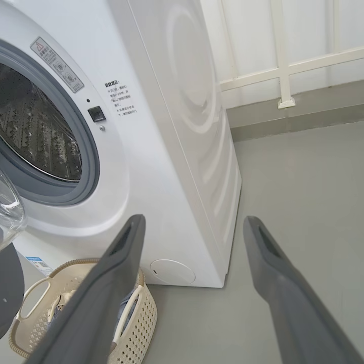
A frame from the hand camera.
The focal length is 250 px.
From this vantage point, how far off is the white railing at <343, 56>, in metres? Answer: about 0.925 metres
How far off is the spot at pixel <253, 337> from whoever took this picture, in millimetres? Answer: about 469 millimetres
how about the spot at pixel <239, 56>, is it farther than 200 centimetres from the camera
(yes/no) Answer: no
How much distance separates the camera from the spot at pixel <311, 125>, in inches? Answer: about 38.7 inches
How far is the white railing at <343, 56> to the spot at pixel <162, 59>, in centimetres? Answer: about 90.0 centimetres
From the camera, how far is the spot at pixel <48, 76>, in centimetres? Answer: about 35.4 centimetres
